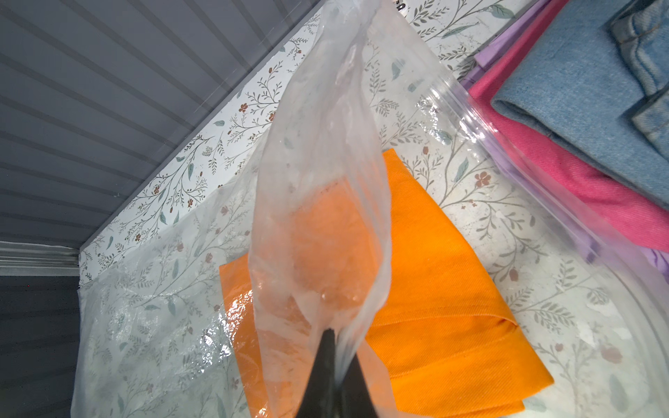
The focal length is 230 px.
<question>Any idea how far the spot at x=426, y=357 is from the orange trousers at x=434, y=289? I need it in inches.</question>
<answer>2.1 in</answer>
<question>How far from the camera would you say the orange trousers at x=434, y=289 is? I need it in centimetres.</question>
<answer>21.2 cm</answer>
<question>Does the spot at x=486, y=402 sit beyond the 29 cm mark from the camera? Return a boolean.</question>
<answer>False</answer>
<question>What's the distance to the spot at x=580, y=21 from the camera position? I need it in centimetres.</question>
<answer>19.0 cm</answer>
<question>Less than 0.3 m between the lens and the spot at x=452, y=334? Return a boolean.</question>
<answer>True</answer>
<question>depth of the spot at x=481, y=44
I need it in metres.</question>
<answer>0.286 m</answer>
